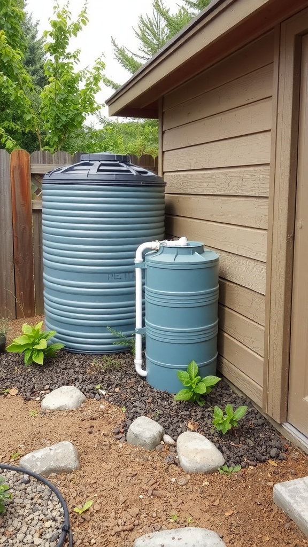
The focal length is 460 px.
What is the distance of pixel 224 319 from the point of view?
344cm

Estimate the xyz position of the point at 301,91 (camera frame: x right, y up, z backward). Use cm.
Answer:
(78, 96, -242)

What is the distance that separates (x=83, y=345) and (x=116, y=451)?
1427 mm

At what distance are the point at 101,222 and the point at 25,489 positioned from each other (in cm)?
209

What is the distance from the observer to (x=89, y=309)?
3.82 m

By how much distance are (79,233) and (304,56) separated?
2084mm

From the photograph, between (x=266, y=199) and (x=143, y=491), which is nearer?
(x=143, y=491)

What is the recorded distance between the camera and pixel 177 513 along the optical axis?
82.4 inches

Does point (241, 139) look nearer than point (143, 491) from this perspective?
No

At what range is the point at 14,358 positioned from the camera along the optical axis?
12.8ft

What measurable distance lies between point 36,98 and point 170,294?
17783 mm

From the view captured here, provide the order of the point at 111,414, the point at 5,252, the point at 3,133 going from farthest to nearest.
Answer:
1. the point at 3,133
2. the point at 5,252
3. the point at 111,414

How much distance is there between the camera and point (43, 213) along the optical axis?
13.3ft

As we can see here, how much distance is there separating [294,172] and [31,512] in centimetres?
212

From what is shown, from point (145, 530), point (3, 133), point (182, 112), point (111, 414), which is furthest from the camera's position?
point (3, 133)

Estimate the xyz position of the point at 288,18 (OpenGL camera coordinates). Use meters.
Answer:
(0.72, 1.36, -2.44)

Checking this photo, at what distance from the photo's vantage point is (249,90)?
2914 millimetres

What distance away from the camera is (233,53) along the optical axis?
308cm

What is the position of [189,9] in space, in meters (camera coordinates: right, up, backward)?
(1.24, 9.35, -16.20)

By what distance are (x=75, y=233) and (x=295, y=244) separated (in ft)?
6.13

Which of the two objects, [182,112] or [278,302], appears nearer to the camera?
[278,302]

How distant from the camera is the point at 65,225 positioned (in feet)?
12.4

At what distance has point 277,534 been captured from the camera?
196 centimetres
